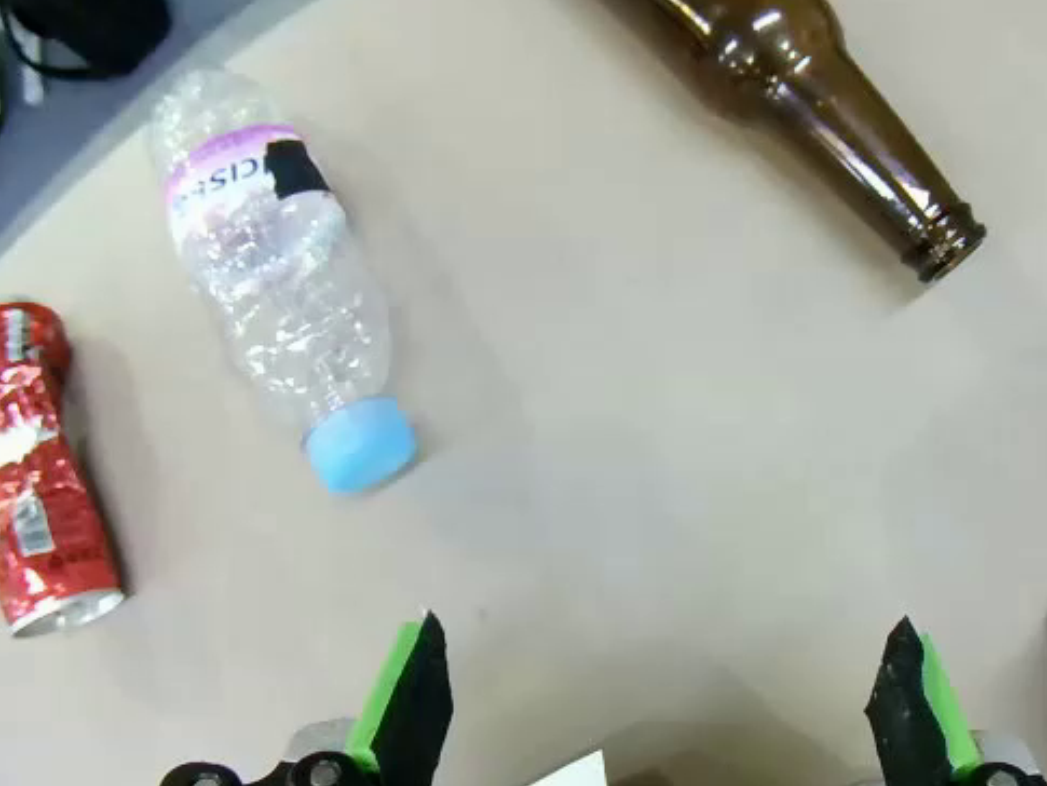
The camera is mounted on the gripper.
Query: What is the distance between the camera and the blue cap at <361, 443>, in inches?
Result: About 8.7 in from the camera.
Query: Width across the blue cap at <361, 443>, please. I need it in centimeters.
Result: I'd say 3.1 cm.
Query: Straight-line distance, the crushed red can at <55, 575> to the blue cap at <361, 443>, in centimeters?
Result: Around 13.7 cm, point to point.
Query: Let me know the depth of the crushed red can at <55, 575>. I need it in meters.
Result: 0.233 m from the camera.
